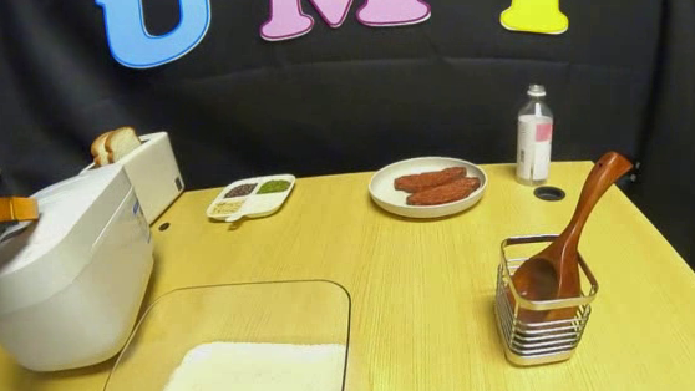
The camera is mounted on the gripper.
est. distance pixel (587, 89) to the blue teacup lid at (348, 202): Not in this picture
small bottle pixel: (533, 136)
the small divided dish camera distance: 752 mm
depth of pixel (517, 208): 583 mm
